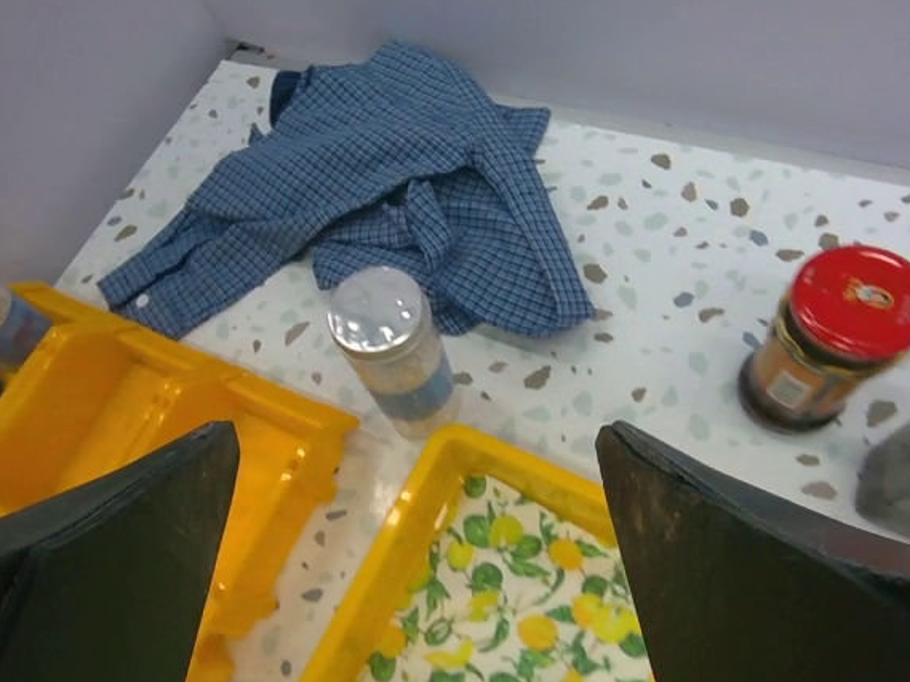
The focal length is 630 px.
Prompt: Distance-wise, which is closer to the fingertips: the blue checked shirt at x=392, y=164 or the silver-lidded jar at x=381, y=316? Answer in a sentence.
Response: The silver-lidded jar, it's closer.

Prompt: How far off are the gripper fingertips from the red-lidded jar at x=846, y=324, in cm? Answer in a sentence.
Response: It's 27.4 cm.

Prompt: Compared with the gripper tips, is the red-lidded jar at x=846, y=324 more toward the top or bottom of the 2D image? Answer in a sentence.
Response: The red-lidded jar at x=846, y=324 is nearer the top of the 2D image than the gripper tips.

